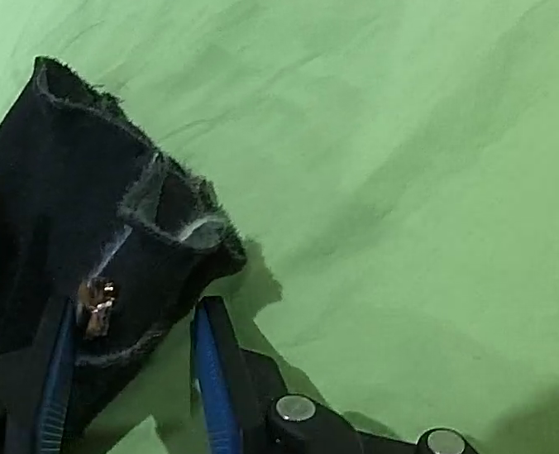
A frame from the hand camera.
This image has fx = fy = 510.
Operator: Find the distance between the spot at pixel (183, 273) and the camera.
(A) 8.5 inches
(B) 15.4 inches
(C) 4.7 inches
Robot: (C) 4.7 inches
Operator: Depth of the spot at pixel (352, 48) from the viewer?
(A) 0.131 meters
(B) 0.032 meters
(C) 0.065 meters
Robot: (A) 0.131 meters
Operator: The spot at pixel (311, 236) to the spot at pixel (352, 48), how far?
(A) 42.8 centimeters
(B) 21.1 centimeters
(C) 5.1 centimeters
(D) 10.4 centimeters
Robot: (C) 5.1 centimeters
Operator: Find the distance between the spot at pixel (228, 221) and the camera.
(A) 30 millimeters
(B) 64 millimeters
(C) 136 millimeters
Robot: (C) 136 millimeters
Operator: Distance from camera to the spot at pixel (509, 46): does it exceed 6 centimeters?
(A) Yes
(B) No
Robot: (A) Yes
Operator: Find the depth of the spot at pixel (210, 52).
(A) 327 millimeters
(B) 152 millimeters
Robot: (B) 152 millimeters
